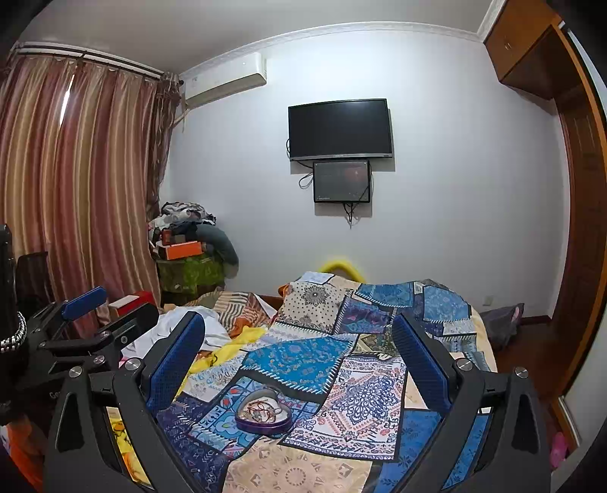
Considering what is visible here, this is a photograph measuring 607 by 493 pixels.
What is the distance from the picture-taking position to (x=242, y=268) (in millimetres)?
2017

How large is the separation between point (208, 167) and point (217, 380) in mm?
1913

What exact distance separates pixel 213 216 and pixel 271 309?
3.452 ft

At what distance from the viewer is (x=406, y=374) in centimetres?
40.6

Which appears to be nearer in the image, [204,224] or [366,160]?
[366,160]

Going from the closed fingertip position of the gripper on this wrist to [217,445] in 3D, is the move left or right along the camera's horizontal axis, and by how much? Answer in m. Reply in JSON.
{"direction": "left", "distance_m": 0.133}

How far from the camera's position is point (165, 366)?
0.077 metres

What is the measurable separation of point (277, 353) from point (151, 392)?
1.739 feet

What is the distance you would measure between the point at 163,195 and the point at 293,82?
1.646m

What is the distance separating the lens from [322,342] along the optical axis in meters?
0.643

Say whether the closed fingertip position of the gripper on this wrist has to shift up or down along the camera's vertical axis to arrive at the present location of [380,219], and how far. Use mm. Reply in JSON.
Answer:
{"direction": "up", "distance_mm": 259}

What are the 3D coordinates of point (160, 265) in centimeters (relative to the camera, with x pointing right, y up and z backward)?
(-111.3, -12.0, -170.7)

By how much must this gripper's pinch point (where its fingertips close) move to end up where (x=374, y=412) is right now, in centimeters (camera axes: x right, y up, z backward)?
(13.5, -24.2, -18.9)

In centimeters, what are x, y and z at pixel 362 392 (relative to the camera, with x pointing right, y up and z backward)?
(12.5, -26.4, -36.7)

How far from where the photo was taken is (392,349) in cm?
58.2

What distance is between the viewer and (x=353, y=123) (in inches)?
55.68

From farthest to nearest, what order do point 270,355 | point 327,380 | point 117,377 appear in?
1. point 270,355
2. point 327,380
3. point 117,377

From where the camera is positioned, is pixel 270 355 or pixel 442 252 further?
pixel 442 252

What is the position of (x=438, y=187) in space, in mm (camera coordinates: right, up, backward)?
(993, 441, -1368)

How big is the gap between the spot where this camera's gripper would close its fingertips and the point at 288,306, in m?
0.776

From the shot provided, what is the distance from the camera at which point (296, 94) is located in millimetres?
1558

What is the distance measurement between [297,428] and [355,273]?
4.762 ft

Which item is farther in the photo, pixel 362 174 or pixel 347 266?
pixel 347 266

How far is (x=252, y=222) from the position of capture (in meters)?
1.896

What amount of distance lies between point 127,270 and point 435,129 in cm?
258.1

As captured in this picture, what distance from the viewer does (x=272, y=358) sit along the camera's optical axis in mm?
530

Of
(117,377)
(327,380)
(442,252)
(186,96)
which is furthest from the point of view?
(186,96)
